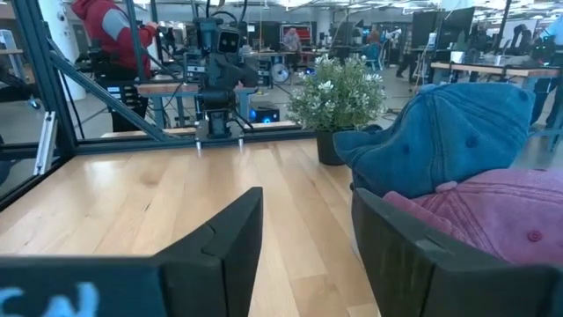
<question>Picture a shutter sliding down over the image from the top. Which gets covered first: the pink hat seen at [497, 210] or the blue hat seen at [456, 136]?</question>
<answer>the blue hat</answer>
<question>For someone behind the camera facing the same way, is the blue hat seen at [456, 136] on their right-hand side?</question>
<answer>yes</answer>
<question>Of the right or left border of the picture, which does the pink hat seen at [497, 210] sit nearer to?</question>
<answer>right</answer>
